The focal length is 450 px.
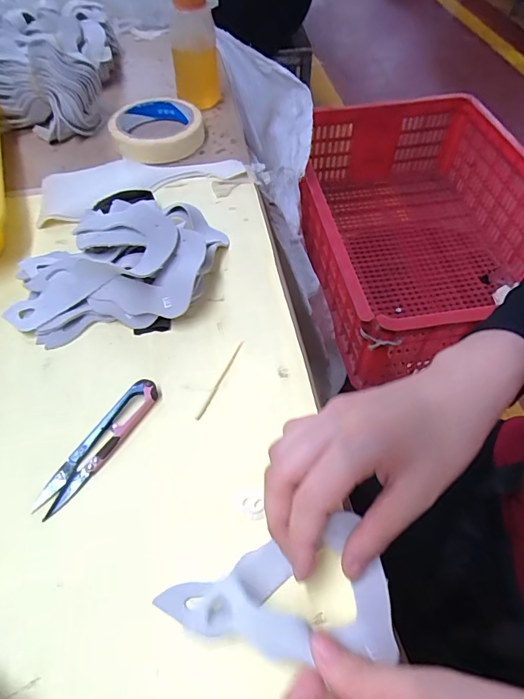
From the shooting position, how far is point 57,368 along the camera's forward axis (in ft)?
1.047

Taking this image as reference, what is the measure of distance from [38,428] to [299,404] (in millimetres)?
171

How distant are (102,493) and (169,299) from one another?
14.1 cm

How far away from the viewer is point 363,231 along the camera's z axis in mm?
986

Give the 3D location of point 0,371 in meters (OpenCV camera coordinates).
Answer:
(-0.188, 0.016, 0.320)

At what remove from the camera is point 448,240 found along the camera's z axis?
0.961 meters

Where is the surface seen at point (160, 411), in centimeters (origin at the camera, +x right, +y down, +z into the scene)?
(-6.8, 4.1, 30.0)

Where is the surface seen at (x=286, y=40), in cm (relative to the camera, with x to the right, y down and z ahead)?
(6.6, -84.6, 121.9)

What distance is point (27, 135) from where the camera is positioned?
0.491 metres

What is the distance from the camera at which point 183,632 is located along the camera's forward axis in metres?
0.228

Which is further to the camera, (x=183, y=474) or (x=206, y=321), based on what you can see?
(x=206, y=321)

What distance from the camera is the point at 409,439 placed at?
220 mm

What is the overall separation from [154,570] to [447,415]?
0.178 meters

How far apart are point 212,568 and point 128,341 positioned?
172 mm

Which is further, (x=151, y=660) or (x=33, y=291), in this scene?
(x=33, y=291)

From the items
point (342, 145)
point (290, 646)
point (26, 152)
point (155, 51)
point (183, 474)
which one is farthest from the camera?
point (342, 145)

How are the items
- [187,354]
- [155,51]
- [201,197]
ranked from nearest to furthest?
[187,354], [201,197], [155,51]

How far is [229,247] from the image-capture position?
386 mm

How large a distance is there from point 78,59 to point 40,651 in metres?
0.509

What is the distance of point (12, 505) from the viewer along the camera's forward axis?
10.33 inches

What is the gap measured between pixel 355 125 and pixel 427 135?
0.607 ft

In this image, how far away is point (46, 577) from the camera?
0.240m

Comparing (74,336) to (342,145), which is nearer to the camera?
(74,336)
